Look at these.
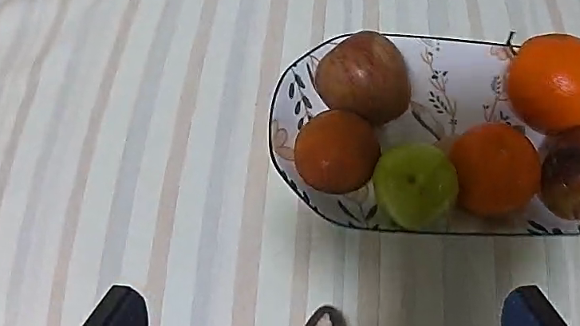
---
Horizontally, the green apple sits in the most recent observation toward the right.
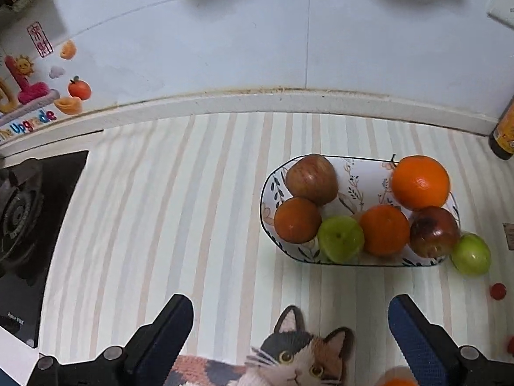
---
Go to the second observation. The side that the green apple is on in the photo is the right.
